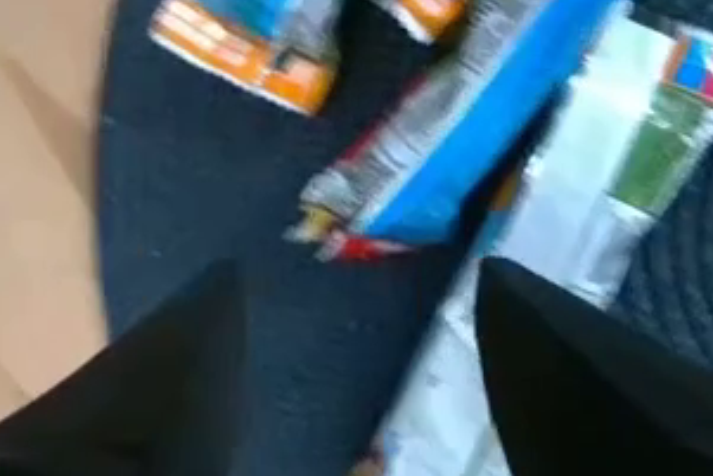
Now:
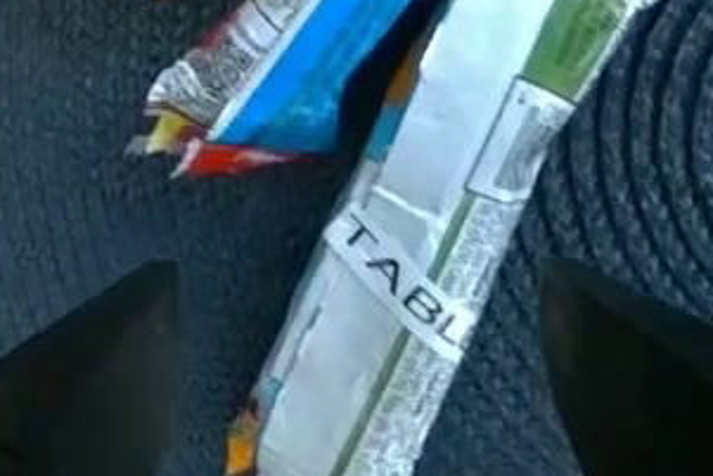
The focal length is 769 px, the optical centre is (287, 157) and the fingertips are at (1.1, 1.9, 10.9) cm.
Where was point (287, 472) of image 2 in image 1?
out of view
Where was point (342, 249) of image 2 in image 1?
[455, 325]
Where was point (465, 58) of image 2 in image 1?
[563, 176]
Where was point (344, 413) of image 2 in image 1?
[455, 464]
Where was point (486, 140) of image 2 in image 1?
[580, 243]
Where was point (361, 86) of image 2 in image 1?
[475, 196]
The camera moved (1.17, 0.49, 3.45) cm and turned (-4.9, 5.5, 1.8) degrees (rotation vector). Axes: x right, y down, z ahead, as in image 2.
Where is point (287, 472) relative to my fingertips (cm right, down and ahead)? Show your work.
Same point in image 1: out of view, so can't triangulate
Depth by eye ≈ 15.3 cm
Right of the camera = (x - centre x) * depth / focal length = (287 - 287) * 15.3 / 769 = 0.0 cm
Down from the camera = (y - centre y) * depth / focal length = (472 - 157) * 15.3 / 769 = 6.3 cm
From the fingertips = (right, down, depth) - fingertips = (0.0, 6.3, 15.3) - (1.1, 1.9, 10.9) = (-1.1, 4.4, 4.4) cm
Between the fingers? no
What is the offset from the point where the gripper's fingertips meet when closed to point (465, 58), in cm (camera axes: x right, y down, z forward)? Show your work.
Same point in image 1: (563, 176)
Lens distortion: small
With the camera's turn undone = (563, 176) rotated by (4.9, -5.5, -1.8) degrees = (482, 103)
Parallax in y = 103 - 58 = 45 px
Pixels from centre = 103 - 157 = -54 px
Depth = (focal length * move down - pixels from centre * move ahead) / parallax = (769 * 0.49 - (-54) * 3.45) / 45 = (376.81 - (-186.3)) / 45 = 563.11 / 45 = 12.5 cm
Right of the camera = (x - centre x) * depth / focal length = (465 - 287) * 12.5 / 769 = 2.9 cm
Down from the camera = (y - centre y) * depth / focal length = (58 - 157) * 12.5 / 769 = -1.6 cm
From the fingertips = (right, down, depth) - fingertips = (2.9, -1.6, 12.5) - (1.1, 1.9, 10.9) = (1.8, -3.5, 1.6) cm
Between the fingers? no
